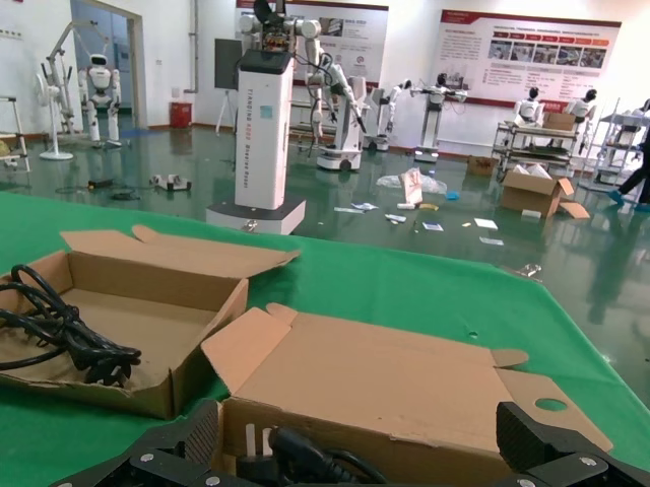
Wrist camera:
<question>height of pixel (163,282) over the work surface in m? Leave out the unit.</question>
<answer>0.026</answer>
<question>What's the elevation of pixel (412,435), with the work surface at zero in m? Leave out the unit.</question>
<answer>0.049</answer>
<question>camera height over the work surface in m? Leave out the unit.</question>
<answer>0.266</answer>
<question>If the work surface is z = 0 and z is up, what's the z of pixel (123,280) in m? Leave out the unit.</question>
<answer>0.019</answer>
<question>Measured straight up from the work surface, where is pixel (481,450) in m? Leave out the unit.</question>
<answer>0.051</answer>
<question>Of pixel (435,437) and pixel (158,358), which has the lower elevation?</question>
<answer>pixel (158,358)</answer>
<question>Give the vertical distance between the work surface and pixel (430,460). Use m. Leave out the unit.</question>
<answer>0.039</answer>
